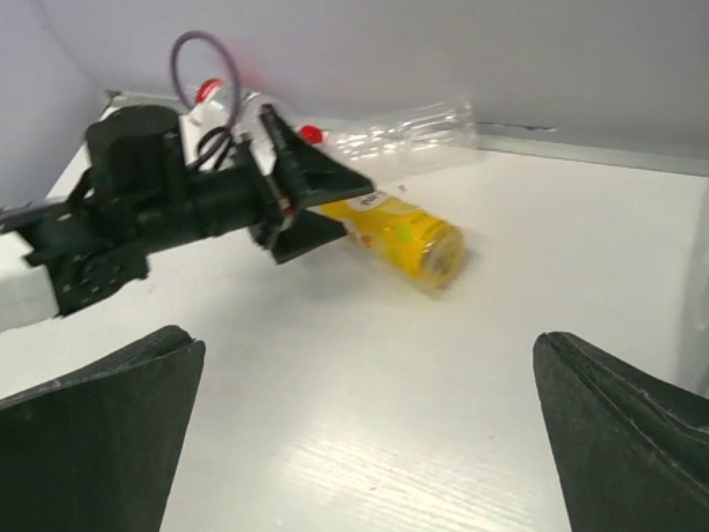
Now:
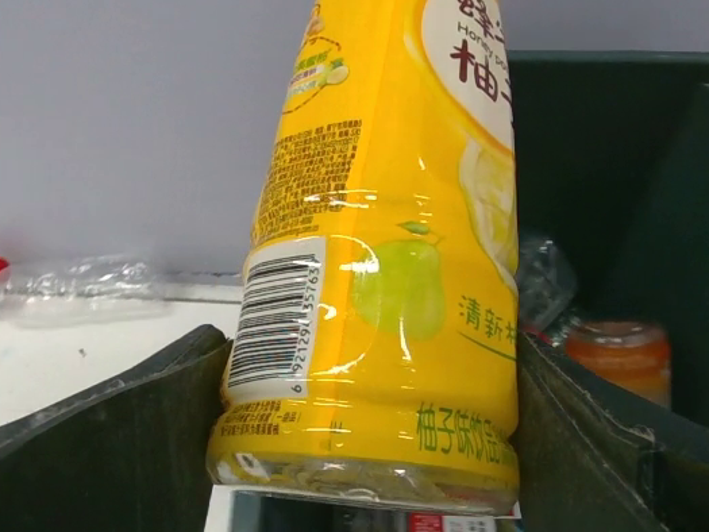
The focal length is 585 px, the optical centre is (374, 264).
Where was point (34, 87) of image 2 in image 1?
out of view
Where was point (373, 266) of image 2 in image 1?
out of view
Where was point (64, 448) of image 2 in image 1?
on the gripper
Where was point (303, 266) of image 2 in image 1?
out of view
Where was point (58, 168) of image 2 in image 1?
[403, 10]
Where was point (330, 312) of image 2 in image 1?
out of view
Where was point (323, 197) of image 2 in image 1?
out of view
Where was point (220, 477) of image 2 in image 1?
moved
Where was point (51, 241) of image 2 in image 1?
[378, 89]
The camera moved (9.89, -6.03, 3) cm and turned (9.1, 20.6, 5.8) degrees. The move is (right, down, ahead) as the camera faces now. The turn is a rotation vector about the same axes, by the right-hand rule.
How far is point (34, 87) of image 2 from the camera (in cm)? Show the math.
In image 1: out of view, so can't triangulate
Estimated depth ~ 48.7 cm
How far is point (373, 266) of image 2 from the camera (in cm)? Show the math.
In image 1: out of view, so can't triangulate
Estimated depth ~ 11.0 cm
